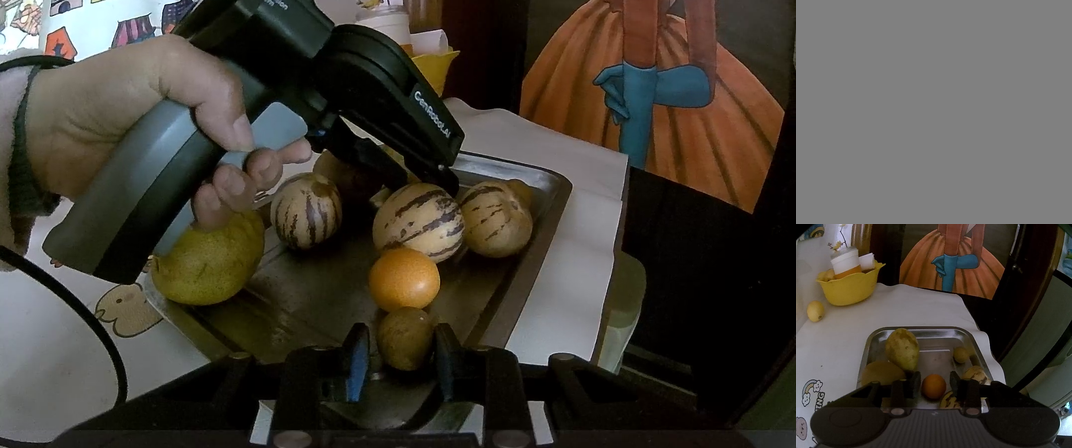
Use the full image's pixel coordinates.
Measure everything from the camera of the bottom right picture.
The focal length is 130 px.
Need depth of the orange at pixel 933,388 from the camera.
Approximately 15.5 centimetres.
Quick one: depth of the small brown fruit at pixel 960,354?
20.6 centimetres from the camera.
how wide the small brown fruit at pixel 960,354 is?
Maybe 2.4 centimetres.
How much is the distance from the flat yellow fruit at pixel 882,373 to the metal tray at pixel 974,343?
It's about 17.3 centimetres.
